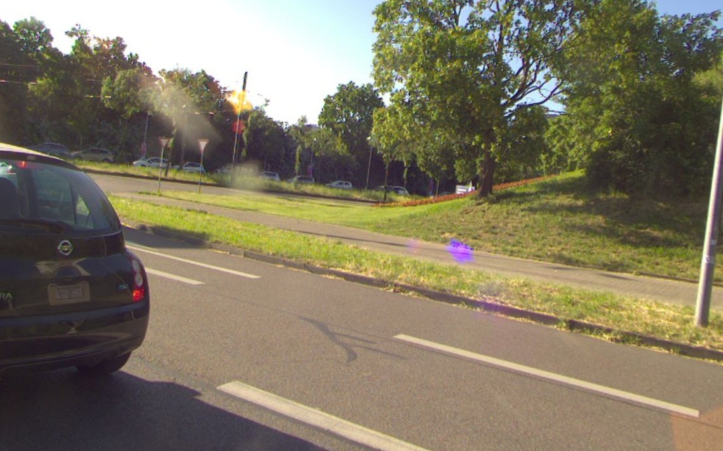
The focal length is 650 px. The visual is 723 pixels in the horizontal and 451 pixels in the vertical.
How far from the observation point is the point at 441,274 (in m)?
12.3

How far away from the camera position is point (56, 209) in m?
3.87

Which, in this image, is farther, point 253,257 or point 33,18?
point 33,18

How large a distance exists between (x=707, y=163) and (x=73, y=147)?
2639 inches

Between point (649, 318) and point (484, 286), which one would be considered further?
point (484, 286)

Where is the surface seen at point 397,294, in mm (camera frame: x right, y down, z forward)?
(571, 1060, 10570)

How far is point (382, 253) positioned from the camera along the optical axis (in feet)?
51.0

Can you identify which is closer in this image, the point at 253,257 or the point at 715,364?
the point at 715,364

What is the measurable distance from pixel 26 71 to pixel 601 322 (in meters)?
68.6

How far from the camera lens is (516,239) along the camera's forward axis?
19393 millimetres

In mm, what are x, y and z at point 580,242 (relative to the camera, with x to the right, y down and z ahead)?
(6092, 433, 18581)

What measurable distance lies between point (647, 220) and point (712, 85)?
546 centimetres

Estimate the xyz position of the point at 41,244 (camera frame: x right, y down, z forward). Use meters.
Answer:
(-1.87, 0.11, 3.69)

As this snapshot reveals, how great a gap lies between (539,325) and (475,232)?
37.7 ft

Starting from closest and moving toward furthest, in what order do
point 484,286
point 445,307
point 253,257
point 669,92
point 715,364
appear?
1. point 715,364
2. point 445,307
3. point 484,286
4. point 253,257
5. point 669,92

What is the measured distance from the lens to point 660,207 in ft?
65.9

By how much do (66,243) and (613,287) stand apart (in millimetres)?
11773

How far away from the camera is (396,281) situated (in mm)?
10929

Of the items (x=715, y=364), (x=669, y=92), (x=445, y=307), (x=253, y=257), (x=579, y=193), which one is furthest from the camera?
(x=579, y=193)

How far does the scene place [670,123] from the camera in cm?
2083

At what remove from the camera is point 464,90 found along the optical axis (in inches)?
832

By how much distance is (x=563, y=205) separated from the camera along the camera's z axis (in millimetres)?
21742

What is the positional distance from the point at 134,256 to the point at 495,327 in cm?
563
